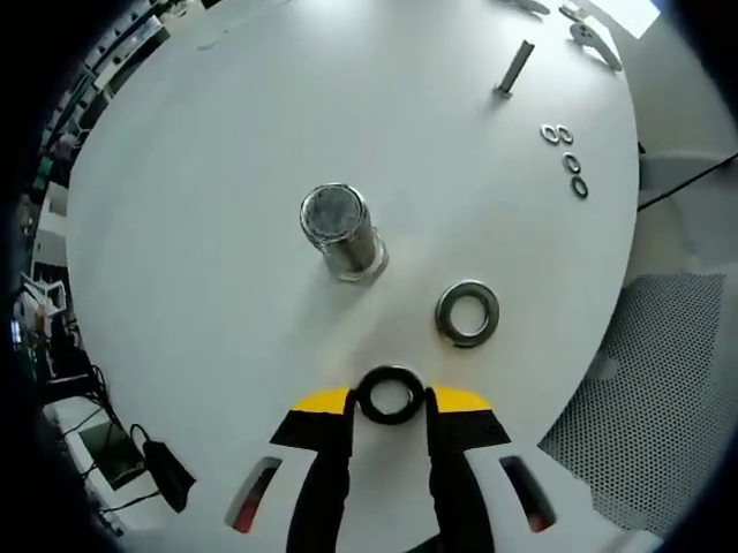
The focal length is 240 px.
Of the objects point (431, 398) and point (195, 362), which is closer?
point (431, 398)

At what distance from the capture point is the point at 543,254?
0.13 meters

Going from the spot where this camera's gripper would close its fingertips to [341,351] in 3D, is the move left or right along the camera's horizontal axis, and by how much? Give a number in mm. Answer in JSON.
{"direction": "left", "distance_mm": 21}

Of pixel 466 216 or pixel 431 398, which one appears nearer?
pixel 431 398

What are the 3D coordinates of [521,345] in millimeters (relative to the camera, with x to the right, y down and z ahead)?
(79, 37, 124)

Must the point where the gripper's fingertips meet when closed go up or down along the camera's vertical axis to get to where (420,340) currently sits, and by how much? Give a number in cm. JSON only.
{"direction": "up", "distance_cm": 2.0}

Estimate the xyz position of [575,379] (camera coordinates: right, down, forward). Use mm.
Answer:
(133, 69, 123)

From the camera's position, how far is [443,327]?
0.12m

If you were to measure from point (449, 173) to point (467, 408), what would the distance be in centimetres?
12.3

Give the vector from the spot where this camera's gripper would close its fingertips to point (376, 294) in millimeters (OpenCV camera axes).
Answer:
(-2, -44, 1)

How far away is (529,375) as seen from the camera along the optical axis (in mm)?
123

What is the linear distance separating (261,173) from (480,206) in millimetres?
137

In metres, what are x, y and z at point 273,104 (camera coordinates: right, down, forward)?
(-0.086, -0.135, 0.136)

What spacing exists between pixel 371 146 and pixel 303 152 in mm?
43

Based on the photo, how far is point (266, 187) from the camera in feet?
0.43

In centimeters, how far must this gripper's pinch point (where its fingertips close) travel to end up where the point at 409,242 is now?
7.3

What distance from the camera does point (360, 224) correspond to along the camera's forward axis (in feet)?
0.20

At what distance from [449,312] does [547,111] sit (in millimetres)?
197

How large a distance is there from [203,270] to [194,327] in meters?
0.04

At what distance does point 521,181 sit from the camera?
132 millimetres

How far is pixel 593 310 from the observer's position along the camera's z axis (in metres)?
0.13

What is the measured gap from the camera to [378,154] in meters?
0.13

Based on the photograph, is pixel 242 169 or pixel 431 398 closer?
pixel 431 398

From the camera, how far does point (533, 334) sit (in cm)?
12.5

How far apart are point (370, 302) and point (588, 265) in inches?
5.99
